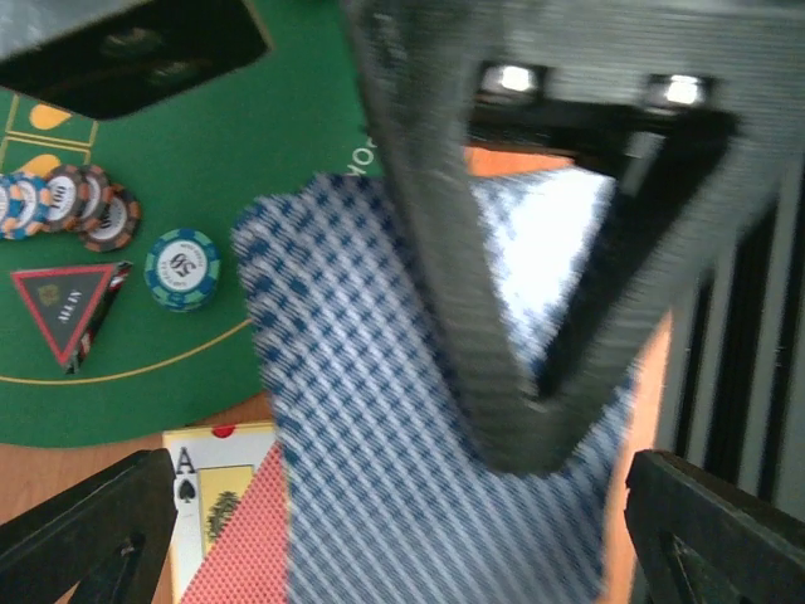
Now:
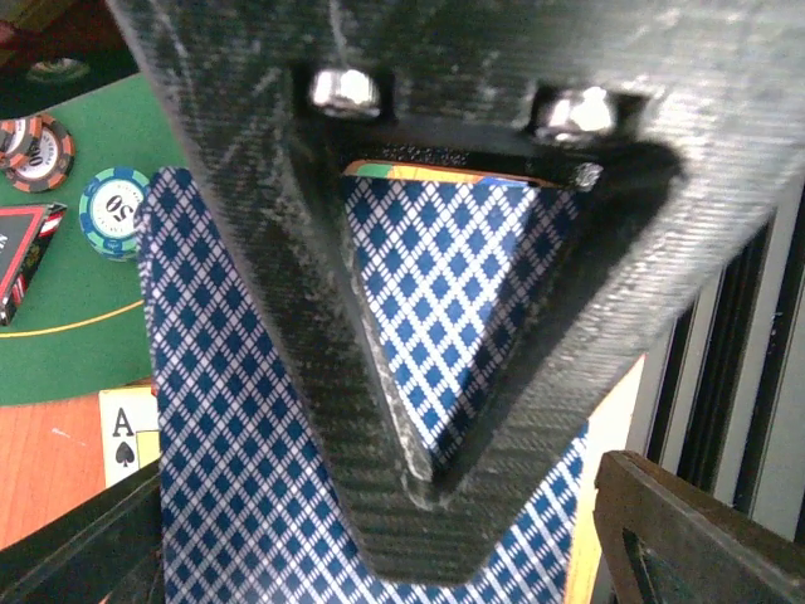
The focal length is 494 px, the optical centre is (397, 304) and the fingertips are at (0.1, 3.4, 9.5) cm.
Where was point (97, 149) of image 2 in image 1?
[162, 212]
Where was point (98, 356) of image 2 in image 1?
[164, 398]
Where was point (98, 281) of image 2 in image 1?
[162, 330]
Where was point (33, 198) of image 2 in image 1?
[102, 257]
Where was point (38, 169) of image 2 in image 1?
[107, 231]
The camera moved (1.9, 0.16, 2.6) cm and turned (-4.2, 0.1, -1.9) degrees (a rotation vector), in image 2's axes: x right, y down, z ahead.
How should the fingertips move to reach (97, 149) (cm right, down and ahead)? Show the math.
Match in image 1: (162, 212)
Lens distortion: small
Without the rotation = (162, 212) rotated by (4.2, -0.1, 1.9) degrees = (161, 166)
Parallax in x = 161 - 97 = 64 px
Pixels from centre = 161 - 397 = -236 px
Depth = (focal length * move right - pixels from centre * move ahead) / parallax = (494 * 1.9 - (-236) * 2.6) / 64 = (938.6 - (-613.6)) / 64 = 1552.2 / 64 = 24.3 cm
Right of the camera: about -15.0 cm
Down from the camera: about -7.7 cm
From the fingertips = (right, down, depth) - fingertips = (-15.0, -7.7, 24.3) - (0.1, 3.4, 9.5) = (-15.1, -11.1, 14.8) cm
Would closing now pinch that exact spot? no
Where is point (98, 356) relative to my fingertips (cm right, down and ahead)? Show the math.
Match in image 1: (164, 398)
Lens distortion: small
Without the rotation = (164, 398) rotated by (4.2, -0.1, 1.9) degrees = (163, 353)
Parallax in x = 163 - 98 = 65 px
Pixels from centre = 163 - 397 = -234 px
Depth = (focal length * move right - pixels from centre * move ahead) / parallax = (494 * 1.9 - (-234) * 2.6) / 65 = (938.6 - (-608.4)) / 65 = 1547 / 65 = 23.8 cm
Right of the camera: about -14.6 cm
Down from the camera: about 2.6 cm
From the fingertips = (right, down, depth) - fingertips = (-14.6, 2.6, 23.8) - (0.1, 3.4, 9.5) = (-14.7, -0.8, 14.3) cm
Would closing now pinch that exact spot? no
